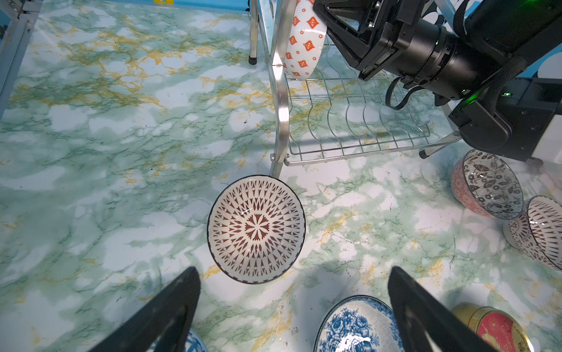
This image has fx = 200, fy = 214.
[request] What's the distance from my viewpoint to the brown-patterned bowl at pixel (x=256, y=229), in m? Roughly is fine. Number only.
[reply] 0.27
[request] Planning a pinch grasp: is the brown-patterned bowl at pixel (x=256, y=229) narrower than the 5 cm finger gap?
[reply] No.
